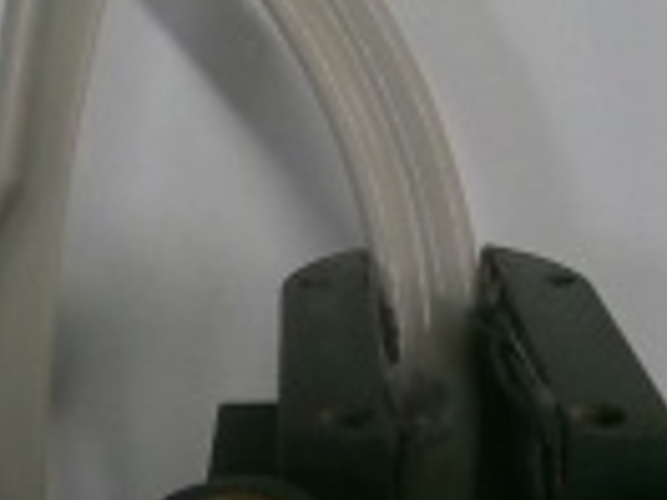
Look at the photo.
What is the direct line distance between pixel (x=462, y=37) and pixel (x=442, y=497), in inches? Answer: 2.3 inches
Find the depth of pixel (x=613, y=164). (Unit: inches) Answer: 4.9 inches
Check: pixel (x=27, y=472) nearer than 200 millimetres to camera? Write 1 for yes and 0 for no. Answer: 1
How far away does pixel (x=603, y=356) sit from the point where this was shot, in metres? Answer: 0.082 metres
